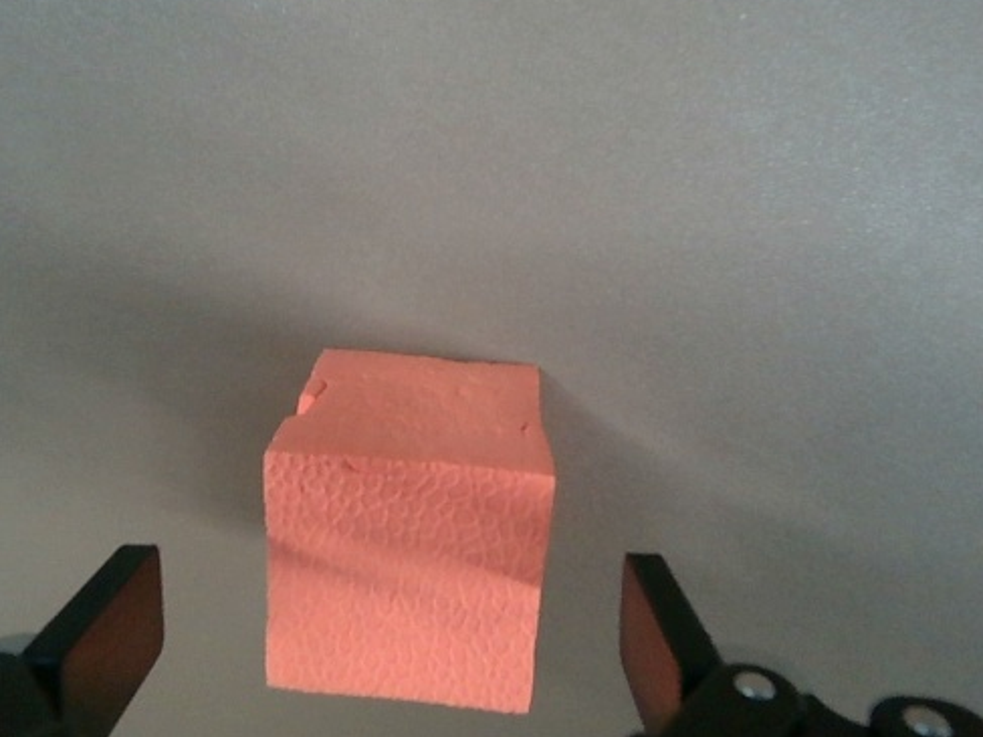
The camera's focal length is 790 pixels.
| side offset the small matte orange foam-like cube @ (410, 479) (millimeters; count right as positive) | +4 |
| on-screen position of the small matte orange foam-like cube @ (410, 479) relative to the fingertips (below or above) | above |
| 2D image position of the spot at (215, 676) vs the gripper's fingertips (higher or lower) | lower |
